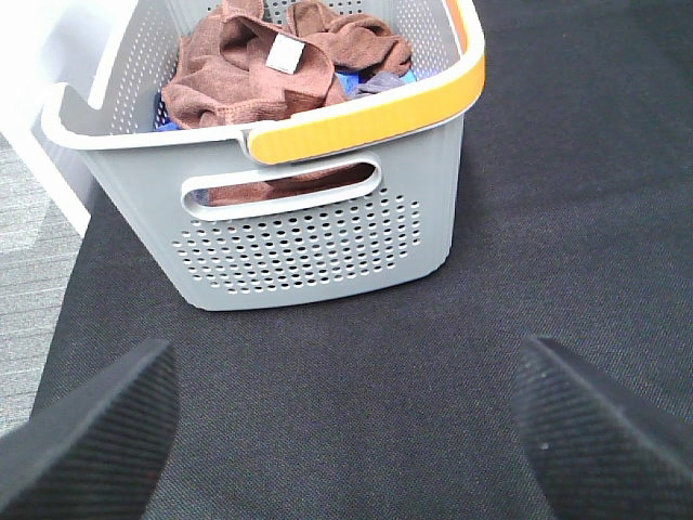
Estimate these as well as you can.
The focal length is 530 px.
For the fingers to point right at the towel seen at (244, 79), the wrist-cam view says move up.
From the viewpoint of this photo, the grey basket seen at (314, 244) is 14.6 in away.
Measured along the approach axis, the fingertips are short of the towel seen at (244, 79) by 16.4 in.
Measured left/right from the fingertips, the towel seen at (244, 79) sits 3.4 in to the left.
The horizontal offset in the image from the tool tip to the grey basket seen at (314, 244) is 0.7 in to the left.
